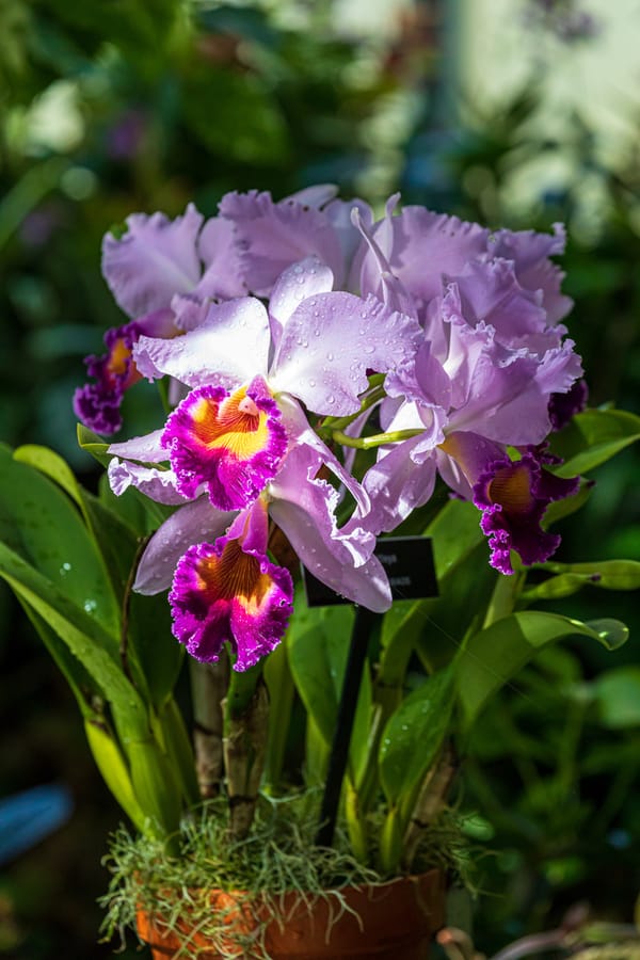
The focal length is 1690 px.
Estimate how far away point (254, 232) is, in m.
0.90
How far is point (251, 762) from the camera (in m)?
0.92
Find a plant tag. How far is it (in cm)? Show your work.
Location: (397, 568)
Edges: (305, 593), (432, 560)
Size in pixels = √((432 − 305)² + (593 − 560)²) = 131 px
True size ≈ 6.8 cm
Distance from the camera = focal length × true size ÷ size in pixels = 1690 × 6.8 ÷ 131 = 87.7 cm
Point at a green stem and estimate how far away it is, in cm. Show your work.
Location: (373, 438)
Edges: (334, 441), (424, 431)
Size in pixels = √((424 − 334)² + (441 − 431)²) = 91 px
True size ≈ 4.4 cm
Distance from the camera = focal length × true size ÷ size in pixels = 1690 × 4.4 ÷ 91 = 81.7 cm
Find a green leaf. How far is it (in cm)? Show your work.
Location: (328, 674)
Edges: (300, 595), (357, 781)
Size in pixels = √((357 − 300)² + (781 − 595)²) = 195 px
True size ≈ 11.2 cm
Distance from the camera = focal length × true size ÷ size in pixels = 1690 × 11.2 ÷ 195 = 97.1 cm
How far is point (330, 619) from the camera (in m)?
0.99
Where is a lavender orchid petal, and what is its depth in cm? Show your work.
Location: (324, 536)
Edges: (282, 472), (382, 610)
Size in pixels = √((382 − 282)² + (610 − 472)²) = 170 px
True size ≈ 8.5 cm
Distance from the camera = focal length × true size ÷ size in pixels = 1690 × 8.5 ÷ 170 = 84.5 cm
